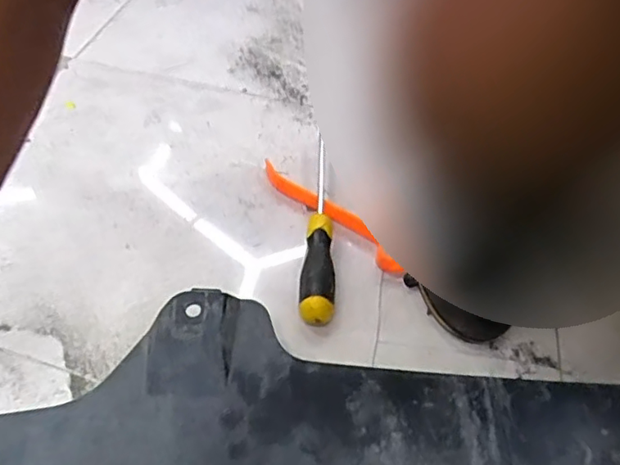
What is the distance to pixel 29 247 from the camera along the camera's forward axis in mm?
554

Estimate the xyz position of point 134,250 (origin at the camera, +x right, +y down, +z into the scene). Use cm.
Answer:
(-16.6, 1.7, 54.9)

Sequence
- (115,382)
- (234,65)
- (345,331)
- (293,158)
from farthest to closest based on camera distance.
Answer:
(234,65)
(293,158)
(345,331)
(115,382)

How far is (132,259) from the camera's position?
543 millimetres

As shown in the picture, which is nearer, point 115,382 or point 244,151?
point 115,382

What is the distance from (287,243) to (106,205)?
0.625ft

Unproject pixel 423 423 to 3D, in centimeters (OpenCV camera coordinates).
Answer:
(8.6, 14.5, 43.7)

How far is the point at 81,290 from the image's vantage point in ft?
1.697

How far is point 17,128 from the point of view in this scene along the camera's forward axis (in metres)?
0.259

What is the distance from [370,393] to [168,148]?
356 mm

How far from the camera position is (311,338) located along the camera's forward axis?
0.501m

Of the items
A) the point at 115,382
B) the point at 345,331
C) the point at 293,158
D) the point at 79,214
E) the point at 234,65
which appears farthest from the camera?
the point at 234,65

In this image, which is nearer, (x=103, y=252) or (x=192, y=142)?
(x=103, y=252)

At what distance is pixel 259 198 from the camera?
2.026 feet

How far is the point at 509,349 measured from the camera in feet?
1.682

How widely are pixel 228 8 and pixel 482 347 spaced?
2.197 feet

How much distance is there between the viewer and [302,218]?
598 mm

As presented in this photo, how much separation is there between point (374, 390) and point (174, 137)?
36.8 centimetres

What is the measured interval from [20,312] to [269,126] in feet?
1.124

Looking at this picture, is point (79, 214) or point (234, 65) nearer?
point (79, 214)

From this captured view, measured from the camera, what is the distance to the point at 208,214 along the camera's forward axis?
59.5 centimetres

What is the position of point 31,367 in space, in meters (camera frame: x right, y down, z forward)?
(-0.220, 0.107, 0.461)

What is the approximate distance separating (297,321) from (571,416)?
0.235m
